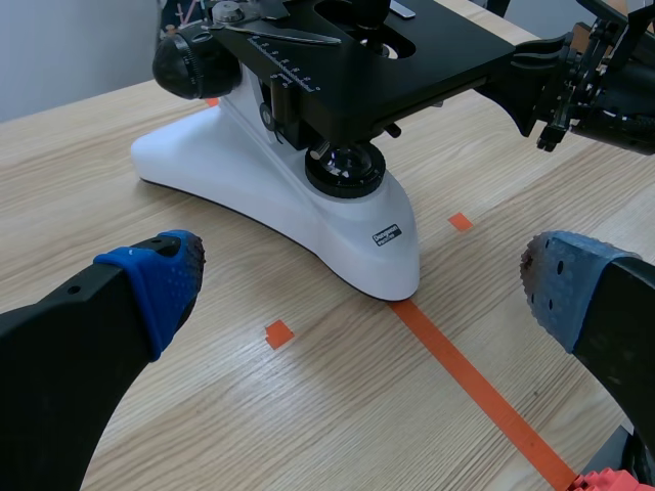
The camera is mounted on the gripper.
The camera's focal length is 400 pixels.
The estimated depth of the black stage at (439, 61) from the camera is 22.7 cm.
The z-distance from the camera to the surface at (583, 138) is 51.1 cm.
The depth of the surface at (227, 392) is 29.0 cm.
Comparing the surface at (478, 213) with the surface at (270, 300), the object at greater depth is the surface at (478, 213).
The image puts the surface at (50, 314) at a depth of 6.6 cm.
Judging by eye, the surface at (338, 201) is 31.0 cm from the camera.
